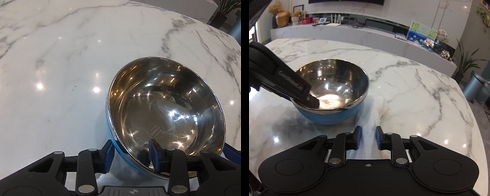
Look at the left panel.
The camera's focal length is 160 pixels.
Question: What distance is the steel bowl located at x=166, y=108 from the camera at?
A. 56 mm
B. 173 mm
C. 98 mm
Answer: B.

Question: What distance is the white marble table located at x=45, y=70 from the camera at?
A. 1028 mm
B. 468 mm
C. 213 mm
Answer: C.

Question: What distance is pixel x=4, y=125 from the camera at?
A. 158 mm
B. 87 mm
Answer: A.

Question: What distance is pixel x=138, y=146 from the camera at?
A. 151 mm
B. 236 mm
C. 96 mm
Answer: A.

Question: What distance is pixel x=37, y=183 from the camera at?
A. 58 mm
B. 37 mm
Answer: A.

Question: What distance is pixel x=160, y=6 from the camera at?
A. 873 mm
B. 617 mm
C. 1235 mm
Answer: C.

